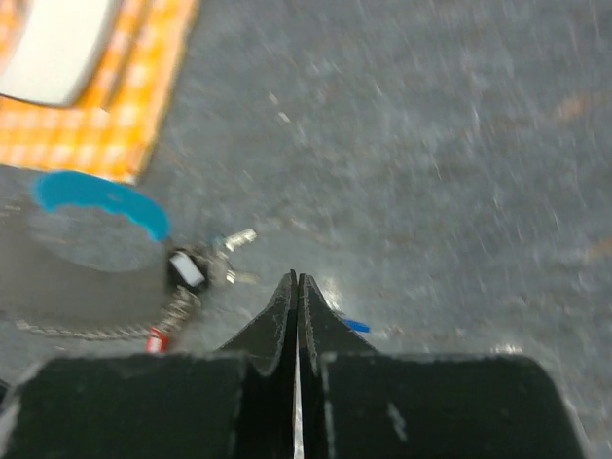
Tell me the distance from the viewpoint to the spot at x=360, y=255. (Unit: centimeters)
Roughly 30.5 centimeters from the viewpoint.

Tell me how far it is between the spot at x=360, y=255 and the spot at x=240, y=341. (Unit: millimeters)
Around 228 millimeters, point to point.

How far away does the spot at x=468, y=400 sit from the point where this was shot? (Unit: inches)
It's roughly 1.3 inches from the lens.

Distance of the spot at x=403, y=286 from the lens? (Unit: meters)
0.287 meters or so.

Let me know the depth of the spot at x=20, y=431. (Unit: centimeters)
About 3.0 centimeters.

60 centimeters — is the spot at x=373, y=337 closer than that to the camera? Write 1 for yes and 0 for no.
1

